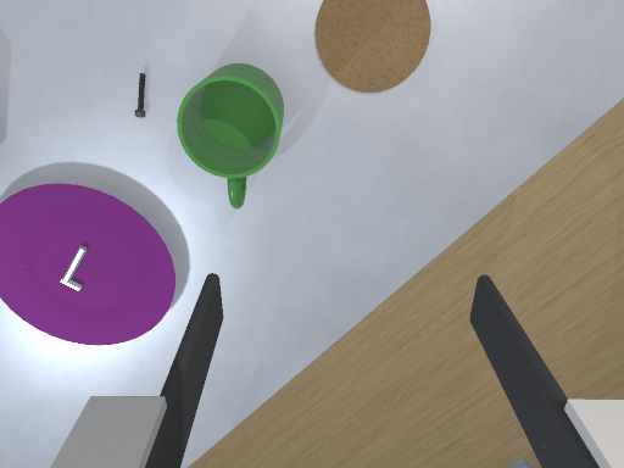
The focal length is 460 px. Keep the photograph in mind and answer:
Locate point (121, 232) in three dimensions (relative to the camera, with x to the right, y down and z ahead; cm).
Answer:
(-18.2, -0.2, 43.5)

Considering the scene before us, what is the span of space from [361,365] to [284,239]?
1277 mm

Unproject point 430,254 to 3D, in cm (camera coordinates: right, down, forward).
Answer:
(12.0, 2.0, 45.9)

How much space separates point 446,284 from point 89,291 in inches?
47.76

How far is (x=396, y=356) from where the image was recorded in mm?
1608

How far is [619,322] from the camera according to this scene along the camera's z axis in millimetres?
1559

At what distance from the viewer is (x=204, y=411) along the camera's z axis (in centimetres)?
55.1

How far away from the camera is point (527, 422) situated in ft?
0.32

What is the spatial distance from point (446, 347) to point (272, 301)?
1.27m

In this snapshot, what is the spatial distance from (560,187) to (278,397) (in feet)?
3.88

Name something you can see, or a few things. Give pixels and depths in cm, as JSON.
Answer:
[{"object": "hex key", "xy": [72, 269], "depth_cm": 44.8}, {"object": "mug", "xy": [232, 124], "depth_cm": 39.4}, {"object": "bolt", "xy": [140, 98], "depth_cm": 38.1}, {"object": "plate", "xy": [106, 272], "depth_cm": 45.7}, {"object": "coaster", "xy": [372, 40], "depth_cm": 36.6}]

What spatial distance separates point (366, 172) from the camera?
0.42m

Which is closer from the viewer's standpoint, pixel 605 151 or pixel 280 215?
pixel 280 215

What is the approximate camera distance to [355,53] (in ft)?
1.21

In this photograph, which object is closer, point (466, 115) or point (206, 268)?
point (466, 115)

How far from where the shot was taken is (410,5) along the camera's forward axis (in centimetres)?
35.5

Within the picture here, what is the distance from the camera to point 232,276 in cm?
46.7

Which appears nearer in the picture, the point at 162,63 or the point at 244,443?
the point at 162,63
